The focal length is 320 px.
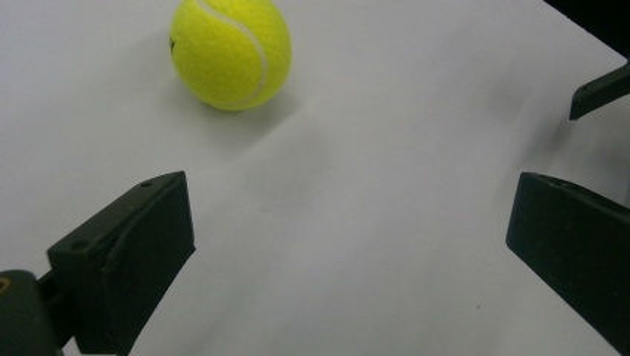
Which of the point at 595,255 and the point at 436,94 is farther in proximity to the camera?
the point at 436,94

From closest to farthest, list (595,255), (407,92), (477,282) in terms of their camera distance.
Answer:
1. (595,255)
2. (477,282)
3. (407,92)

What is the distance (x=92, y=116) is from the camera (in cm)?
18.0

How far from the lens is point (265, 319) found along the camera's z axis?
0.530 ft

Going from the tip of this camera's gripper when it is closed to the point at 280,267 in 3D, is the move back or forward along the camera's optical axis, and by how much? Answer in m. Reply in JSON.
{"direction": "forward", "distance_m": 0.062}

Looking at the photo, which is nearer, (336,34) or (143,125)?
(143,125)

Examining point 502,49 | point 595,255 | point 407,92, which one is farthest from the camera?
point 502,49

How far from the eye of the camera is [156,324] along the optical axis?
0.149m

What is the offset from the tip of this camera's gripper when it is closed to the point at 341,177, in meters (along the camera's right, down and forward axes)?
(0.006, -0.003, 0.093)

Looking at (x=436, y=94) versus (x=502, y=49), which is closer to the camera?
(x=436, y=94)

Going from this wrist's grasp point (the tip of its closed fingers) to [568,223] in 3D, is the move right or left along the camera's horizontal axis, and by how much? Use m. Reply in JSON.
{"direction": "right", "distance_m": 0.051}

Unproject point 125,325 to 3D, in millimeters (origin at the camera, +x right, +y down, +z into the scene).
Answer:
(-38, 30, 64)

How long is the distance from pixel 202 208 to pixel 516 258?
0.204 meters

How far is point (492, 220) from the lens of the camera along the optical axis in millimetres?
223

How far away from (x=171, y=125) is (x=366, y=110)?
13.0 cm

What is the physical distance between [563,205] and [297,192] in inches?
5.34

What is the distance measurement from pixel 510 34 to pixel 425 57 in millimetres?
117

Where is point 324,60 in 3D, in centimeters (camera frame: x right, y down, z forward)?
(0.7, -8.9, 24.1)

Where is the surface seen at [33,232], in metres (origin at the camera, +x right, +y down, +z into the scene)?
(-0.133, 0.026, 0.151)

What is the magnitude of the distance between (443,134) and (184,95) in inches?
7.25

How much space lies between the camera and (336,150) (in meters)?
0.212

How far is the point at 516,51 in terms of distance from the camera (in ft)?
1.015

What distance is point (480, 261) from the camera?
8.17 inches

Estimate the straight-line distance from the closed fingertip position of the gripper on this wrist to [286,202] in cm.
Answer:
8.3

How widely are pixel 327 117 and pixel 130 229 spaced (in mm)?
170

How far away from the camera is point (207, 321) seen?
0.508 feet

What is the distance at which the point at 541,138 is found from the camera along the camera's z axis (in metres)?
0.269
